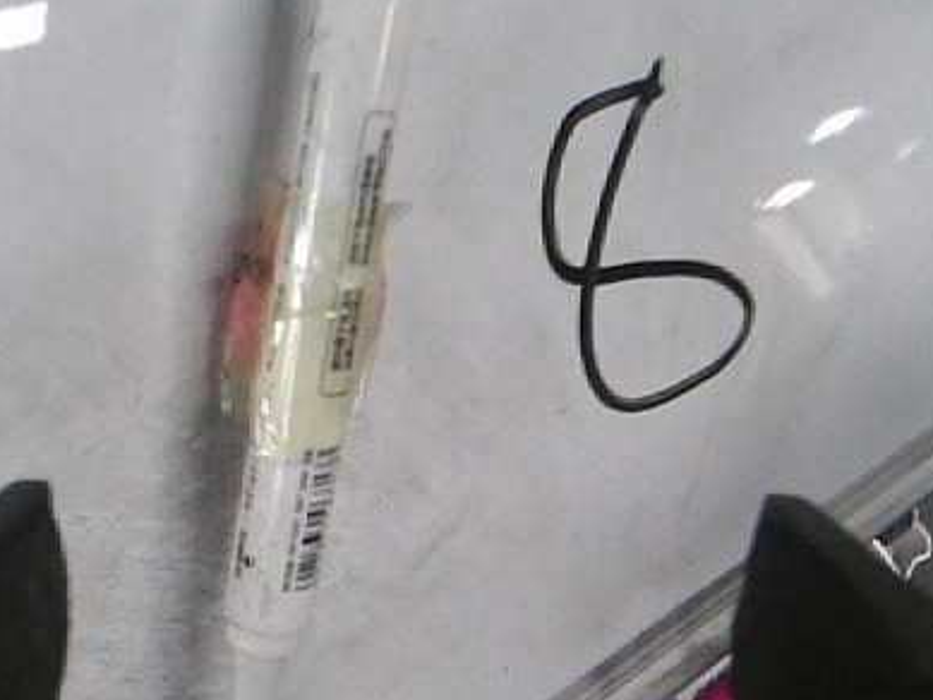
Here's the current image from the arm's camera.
Q1. Under 10cm from my fingertips to the marker at pixel (324, 233)?
A. No B. Yes
A1. B.

